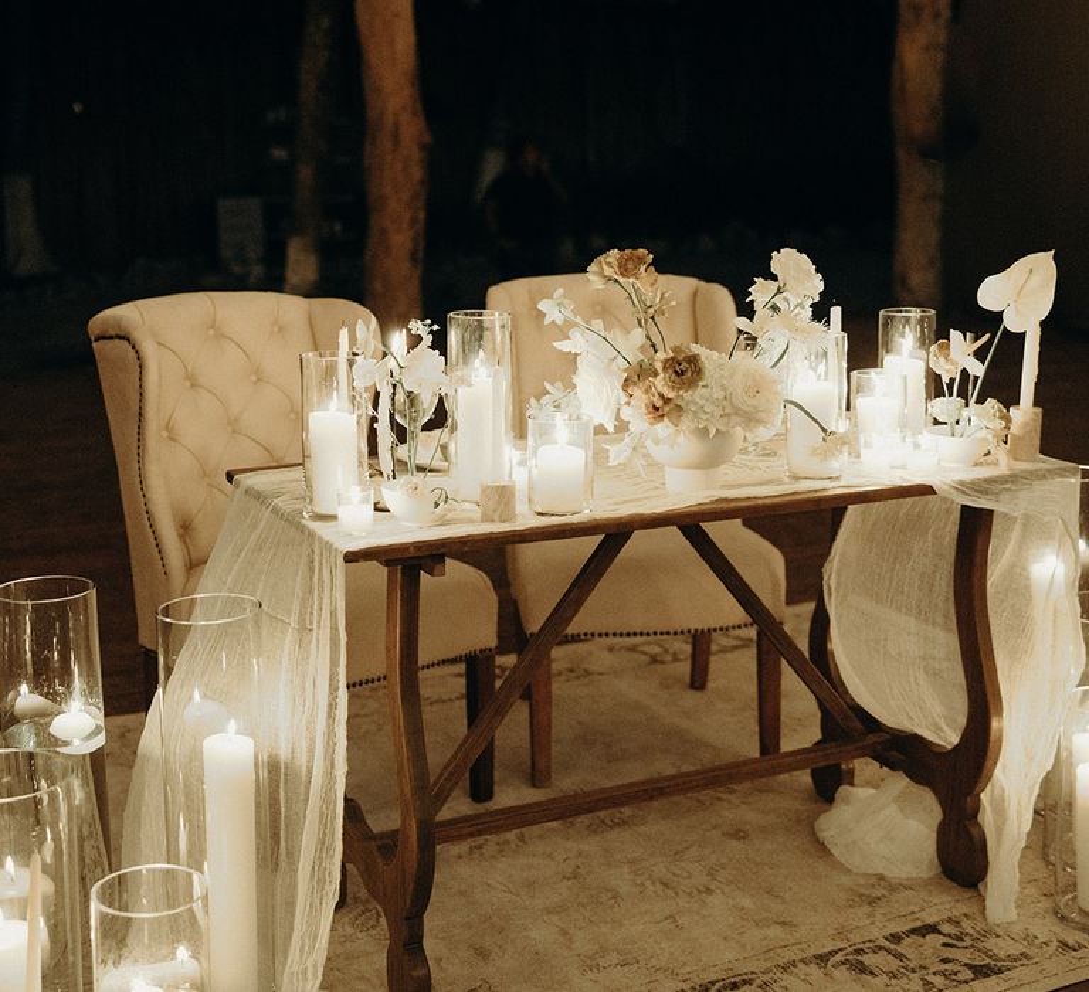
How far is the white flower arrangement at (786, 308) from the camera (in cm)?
260.5
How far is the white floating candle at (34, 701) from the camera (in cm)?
247.1
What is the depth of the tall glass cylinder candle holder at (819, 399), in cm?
265.8
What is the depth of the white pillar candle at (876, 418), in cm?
275.8
